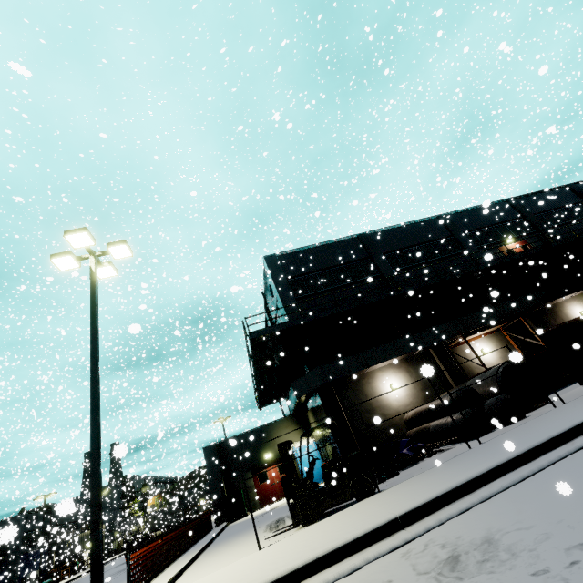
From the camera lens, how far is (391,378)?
1775 centimetres

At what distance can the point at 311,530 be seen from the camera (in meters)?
6.41

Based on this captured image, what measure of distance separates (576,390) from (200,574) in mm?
15309

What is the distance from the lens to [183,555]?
38.3 ft

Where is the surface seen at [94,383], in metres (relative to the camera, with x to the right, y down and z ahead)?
(-5.47, 2.54, 8.08)

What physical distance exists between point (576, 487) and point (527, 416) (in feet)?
28.3

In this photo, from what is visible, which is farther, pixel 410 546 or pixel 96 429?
pixel 96 429

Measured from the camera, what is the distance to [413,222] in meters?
25.3

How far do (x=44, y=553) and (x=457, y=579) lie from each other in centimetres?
7084

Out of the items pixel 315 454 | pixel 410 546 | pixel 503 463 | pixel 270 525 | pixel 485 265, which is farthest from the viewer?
pixel 315 454

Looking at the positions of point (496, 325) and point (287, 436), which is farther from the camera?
point (287, 436)

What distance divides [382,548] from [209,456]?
20.7m

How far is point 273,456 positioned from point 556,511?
2157 cm

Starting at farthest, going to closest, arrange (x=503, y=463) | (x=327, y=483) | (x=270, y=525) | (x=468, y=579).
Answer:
(x=270, y=525)
(x=327, y=483)
(x=503, y=463)
(x=468, y=579)

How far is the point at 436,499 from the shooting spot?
4.98 meters

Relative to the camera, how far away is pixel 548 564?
258cm

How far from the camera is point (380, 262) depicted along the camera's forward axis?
73.6 ft

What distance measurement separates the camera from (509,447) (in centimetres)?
544

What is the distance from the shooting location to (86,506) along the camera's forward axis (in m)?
59.6

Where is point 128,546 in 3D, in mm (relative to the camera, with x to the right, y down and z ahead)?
(-29738, 46565, 53312)

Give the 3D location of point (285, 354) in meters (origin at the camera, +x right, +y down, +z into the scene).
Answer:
(-0.41, 4.35, 20.03)

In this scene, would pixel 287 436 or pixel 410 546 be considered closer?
pixel 410 546

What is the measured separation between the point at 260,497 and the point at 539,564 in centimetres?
2228
